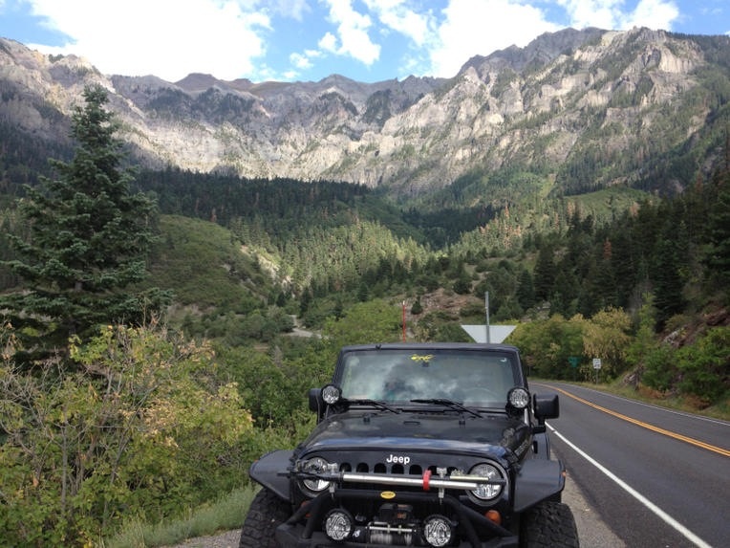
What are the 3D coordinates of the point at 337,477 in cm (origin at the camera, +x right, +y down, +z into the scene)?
(-18, 133, 368)

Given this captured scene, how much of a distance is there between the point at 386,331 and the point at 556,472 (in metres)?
24.0

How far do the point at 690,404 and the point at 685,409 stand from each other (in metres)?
1.30

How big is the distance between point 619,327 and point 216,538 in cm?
6205

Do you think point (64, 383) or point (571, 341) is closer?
point (64, 383)

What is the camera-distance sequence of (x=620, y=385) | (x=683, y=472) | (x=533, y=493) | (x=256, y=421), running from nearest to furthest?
(x=533, y=493) → (x=683, y=472) → (x=256, y=421) → (x=620, y=385)

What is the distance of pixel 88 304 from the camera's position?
60.5 feet

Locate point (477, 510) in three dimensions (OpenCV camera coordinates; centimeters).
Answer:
(72, 151, 360)

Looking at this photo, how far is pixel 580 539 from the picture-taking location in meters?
6.18

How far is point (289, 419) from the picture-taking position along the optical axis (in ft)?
60.0

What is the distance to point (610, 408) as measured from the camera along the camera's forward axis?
2517cm

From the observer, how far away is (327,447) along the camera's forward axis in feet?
12.9

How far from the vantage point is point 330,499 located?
3.70 meters

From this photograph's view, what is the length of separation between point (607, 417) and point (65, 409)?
18.9m

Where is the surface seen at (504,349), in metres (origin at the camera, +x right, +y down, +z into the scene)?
(1.31, 0.71, 5.32)

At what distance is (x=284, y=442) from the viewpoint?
39.9 feet

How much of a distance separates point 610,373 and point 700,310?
21719 millimetres

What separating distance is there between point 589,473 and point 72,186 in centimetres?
1827

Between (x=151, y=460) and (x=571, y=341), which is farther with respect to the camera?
(x=571, y=341)

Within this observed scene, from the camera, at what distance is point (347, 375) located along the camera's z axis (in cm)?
552

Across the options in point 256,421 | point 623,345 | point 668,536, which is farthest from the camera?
point 623,345

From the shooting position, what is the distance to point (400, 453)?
374 cm

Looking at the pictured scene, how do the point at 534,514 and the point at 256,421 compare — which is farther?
the point at 256,421
